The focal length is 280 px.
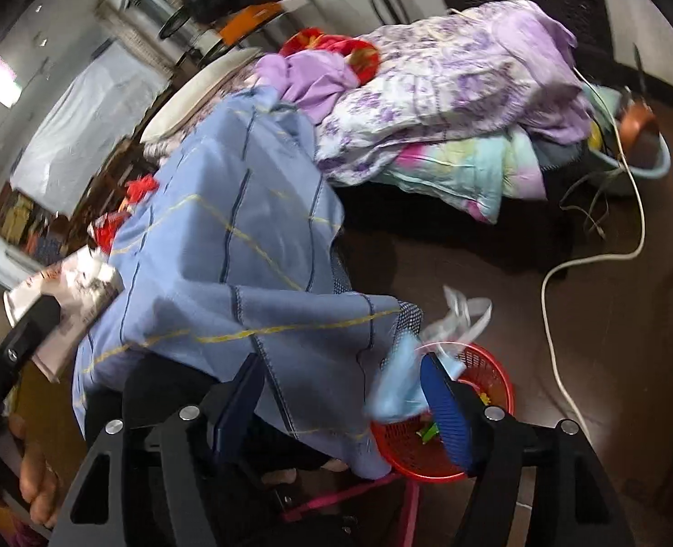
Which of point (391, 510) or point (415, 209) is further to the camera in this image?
point (415, 209)

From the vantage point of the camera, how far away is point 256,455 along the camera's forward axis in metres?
0.242

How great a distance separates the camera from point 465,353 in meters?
0.380

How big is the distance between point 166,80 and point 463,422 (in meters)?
3.778

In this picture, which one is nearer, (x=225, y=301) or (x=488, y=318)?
(x=225, y=301)

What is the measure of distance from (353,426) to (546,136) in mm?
438

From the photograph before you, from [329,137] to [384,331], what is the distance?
37.3 cm

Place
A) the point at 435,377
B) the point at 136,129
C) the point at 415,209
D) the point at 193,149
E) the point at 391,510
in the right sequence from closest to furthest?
the point at 435,377 < the point at 193,149 < the point at 391,510 < the point at 415,209 < the point at 136,129

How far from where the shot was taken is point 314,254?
0.449 meters

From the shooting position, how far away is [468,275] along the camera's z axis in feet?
1.902

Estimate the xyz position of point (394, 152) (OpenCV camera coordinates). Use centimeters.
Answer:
(9.3, -19.7, 42.0)

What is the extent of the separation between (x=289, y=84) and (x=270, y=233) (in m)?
0.409

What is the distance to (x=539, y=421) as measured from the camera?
1.205 feet

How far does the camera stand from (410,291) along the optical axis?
640 mm

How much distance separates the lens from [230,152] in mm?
339

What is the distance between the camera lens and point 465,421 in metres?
0.068

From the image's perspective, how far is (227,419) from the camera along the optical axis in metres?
0.072

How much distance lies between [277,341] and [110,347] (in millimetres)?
206

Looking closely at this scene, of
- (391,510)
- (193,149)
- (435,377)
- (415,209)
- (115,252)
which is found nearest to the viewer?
(435,377)

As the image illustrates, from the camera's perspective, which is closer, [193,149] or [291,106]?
[193,149]

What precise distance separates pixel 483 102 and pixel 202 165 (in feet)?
1.178

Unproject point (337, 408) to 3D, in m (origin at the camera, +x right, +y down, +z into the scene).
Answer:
(0.000, 0.140, 0.267)

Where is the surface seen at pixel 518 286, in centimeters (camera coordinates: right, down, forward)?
(38.5, 2.3, 50.5)
